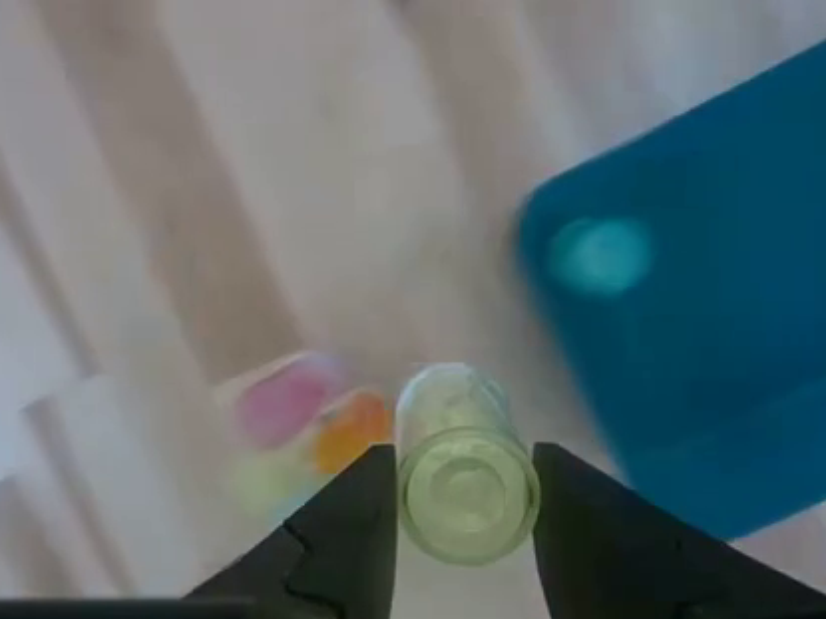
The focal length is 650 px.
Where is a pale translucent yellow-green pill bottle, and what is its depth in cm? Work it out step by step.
Pixel: (464, 484)
Edge pixels: (399, 469), (530, 460)
Size in pixels = sqrt((530 - 399)^2 + (469 - 460)^2) = 131 px
Real size ≈ 2.0 cm
Depth = focal length * real size / size in pixels = 650 * 2.0 / 131 = 9.9 cm
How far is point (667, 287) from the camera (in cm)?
25.7
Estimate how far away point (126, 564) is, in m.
0.296
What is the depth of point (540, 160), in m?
0.255
